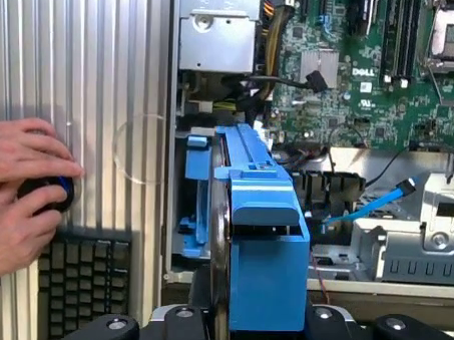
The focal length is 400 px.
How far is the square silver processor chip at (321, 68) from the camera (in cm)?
46.7
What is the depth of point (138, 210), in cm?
53.8
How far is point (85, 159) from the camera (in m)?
0.533
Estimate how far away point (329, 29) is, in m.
0.472
